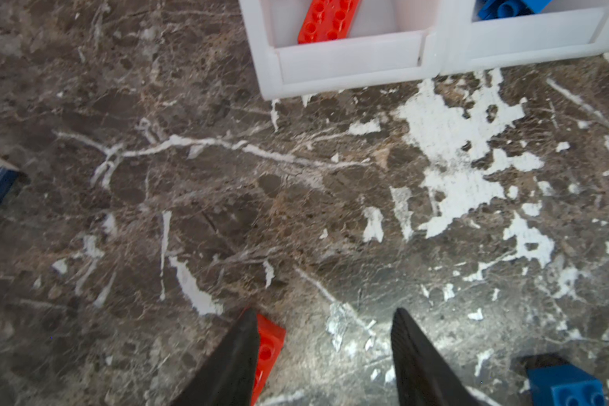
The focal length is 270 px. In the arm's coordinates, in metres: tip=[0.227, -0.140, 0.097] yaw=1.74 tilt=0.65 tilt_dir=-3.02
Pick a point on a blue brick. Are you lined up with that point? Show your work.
Blue brick: pixel (562, 388)
Going straight down, the gripper lands at: (315, 277)
Error right in the picture ≈ 0.150 m
Error up in the picture ≈ -0.059 m
Picture right, in the arm's axes = (cos(yaw), sin(yaw)) = (cos(1.74), sin(1.74)) = (-0.168, 0.986)
Picture up, in the arm's axes = (-sin(yaw), cos(yaw)) = (-0.986, -0.168)
Move = error right * picture right + error up * picture up = 0.150 * (-0.168, 0.986) + (-0.059) * (-0.986, -0.168) = (0.033, 0.158) m
New position = tip + move = (0.227, -0.140) + (0.033, 0.158) = (0.260, 0.018) m
Distance to move = sqrt(0.033^2 + 0.158^2) = 0.161 m
Lined up (within 0.02 m)? 0.161 >= 0.02, so no
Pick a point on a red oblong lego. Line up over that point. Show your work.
Red oblong lego: pixel (329, 19)
Going straight down, the gripper lands at: (315, 277)
Error right in the picture ≈ 0.010 m
Error up in the picture ≈ 0.169 m
Picture right, in the arm's axes = (cos(yaw), sin(yaw)) = (cos(1.74), sin(1.74)) = (-0.168, 0.986)
Picture up, in the arm's axes = (-sin(yaw), cos(yaw)) = (-0.986, -0.168)
Move = error right * picture right + error up * picture up = 0.010 * (-0.168, 0.986) + 0.169 * (-0.986, -0.168) = (-0.168, -0.019) m
New position = tip + move = (0.227, -0.140) + (-0.168, -0.019) = (0.059, -0.159) m
Distance to move = sqrt((-0.168)^2 + (-0.019)^2) = 0.169 m
Lined up before moving (within 0.02 m)? 0.169 >= 0.02, so no
